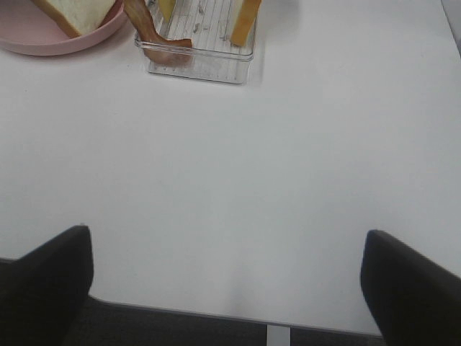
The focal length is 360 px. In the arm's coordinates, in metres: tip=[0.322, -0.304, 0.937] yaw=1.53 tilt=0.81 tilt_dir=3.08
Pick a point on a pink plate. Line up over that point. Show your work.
Pink plate: pixel (29, 32)
Spot straight below the gripper: (219, 300)
Gap right in the image ~ -0.234 m
Gap up in the image ~ 0.305 m
Image right, in the arm's axes = (cos(yaw), sin(yaw)) = (cos(1.53), sin(1.53)) = (0.041, 0.999)
Image up, in the arm's axes = (-sin(yaw), cos(yaw)) = (-0.999, 0.041)
Move = gap right * image right + gap up * image up = -0.234 * (0.041, 0.999) + 0.305 * (-0.999, 0.041) = (-0.314, -0.221) m
New position = tip + move = (0.322, -0.304) + (-0.314, -0.221) = (0.008, -0.525) m
Length of the move = sqrt((-0.314)**2 + (-0.221)**2) = 0.384 m
Lined up to begin with (within 0.02 m)? 0.384 >= 0.02, so no
